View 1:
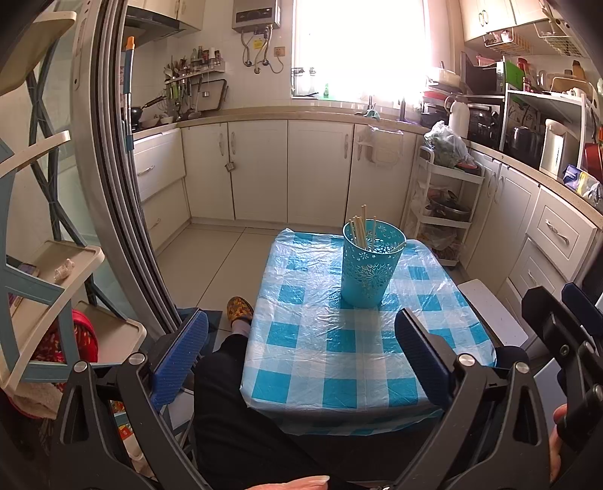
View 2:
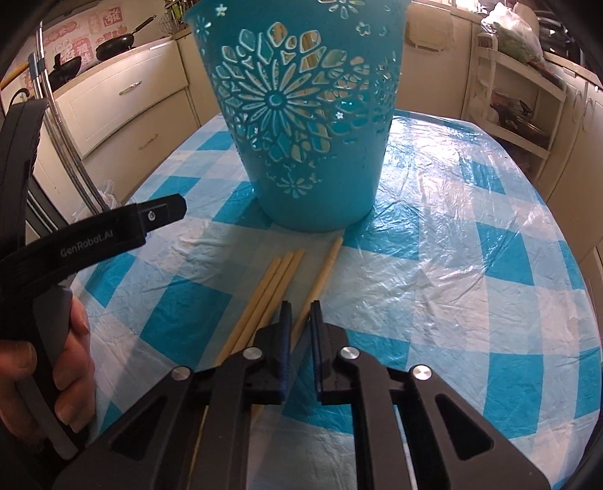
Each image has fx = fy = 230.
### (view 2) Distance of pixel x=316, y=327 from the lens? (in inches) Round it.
~4 inches

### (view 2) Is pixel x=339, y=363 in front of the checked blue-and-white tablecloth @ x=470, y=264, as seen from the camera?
yes

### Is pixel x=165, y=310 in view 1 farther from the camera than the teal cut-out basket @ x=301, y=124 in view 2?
yes

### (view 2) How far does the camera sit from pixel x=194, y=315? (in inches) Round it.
~5 inches

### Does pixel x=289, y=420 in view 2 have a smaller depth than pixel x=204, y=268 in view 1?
yes

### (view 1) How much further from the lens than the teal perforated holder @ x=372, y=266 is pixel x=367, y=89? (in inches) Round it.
~40 inches

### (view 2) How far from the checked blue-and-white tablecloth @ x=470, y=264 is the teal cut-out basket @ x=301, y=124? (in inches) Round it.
~6 inches

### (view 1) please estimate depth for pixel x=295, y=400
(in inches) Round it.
~12 inches

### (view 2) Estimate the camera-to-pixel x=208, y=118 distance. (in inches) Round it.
~47 inches

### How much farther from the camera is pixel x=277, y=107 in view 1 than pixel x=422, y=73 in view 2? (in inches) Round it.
37 inches

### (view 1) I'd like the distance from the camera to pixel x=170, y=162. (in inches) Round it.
~47 inches

